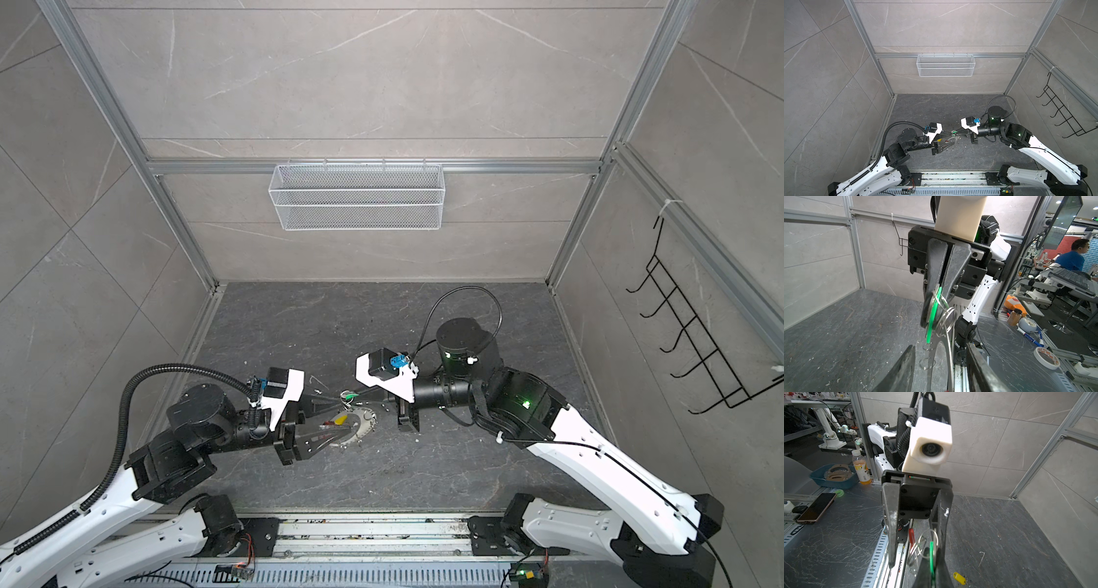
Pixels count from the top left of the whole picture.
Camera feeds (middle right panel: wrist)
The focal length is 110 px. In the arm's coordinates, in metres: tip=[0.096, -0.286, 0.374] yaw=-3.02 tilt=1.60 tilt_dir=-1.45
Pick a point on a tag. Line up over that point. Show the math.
Tag: pixel (931, 318)
Spot straight below the gripper: (939, 352)
Error right in the picture ≈ -0.009 m
Error up in the picture ≈ 0.000 m
Picture right, in the arm's axes = (cos(yaw), sin(yaw)) = (cos(-3.02), sin(-3.02)) = (-0.993, -0.121)
Picture up, in the arm's axes = (-sin(yaw), cos(yaw)) = (0.121, -0.993)
Move = error right · picture right + error up · picture up = -0.009 · (-0.993, -0.121) + 0.000 · (0.121, -0.993) = (0.009, 0.001) m
Goal = tip + move = (0.096, -0.286) + (0.009, 0.001) = (0.105, -0.285) m
Length of the move = √(0.009² + 0.001²) = 0.009 m
Lined up before the move (within 0.02 m)? 0.009 < 0.02, so yes
